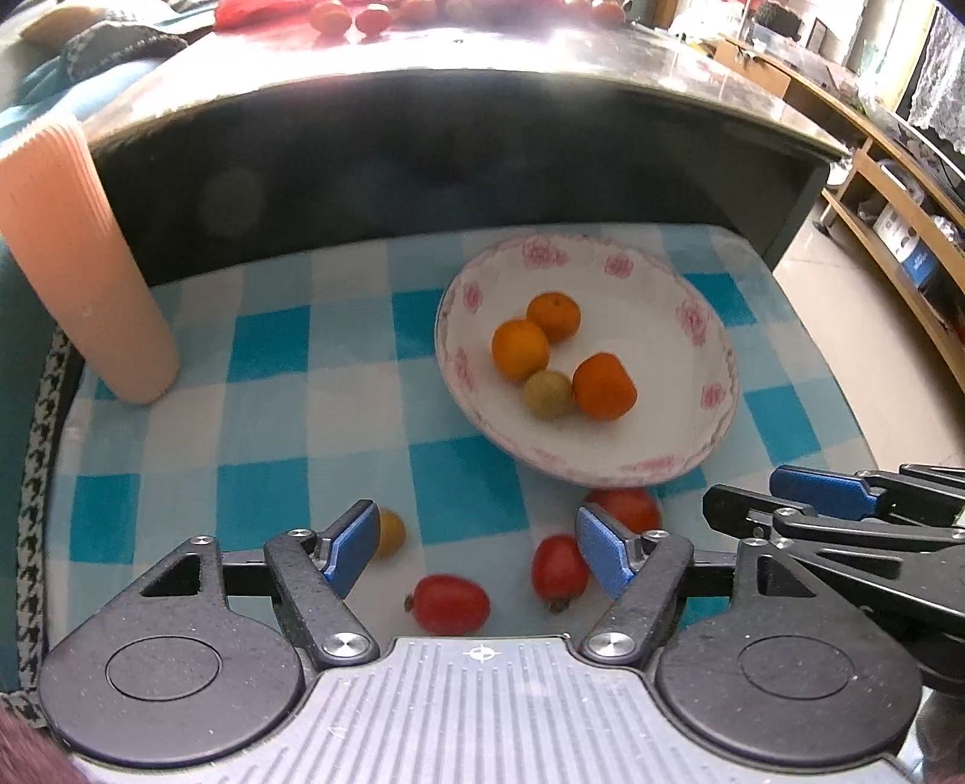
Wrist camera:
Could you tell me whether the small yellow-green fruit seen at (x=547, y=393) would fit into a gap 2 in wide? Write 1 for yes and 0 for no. 1
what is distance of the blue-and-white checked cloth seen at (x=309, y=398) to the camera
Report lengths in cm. 25.3 cm
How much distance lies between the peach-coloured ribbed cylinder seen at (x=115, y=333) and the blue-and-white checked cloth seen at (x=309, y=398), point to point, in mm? 127 mm
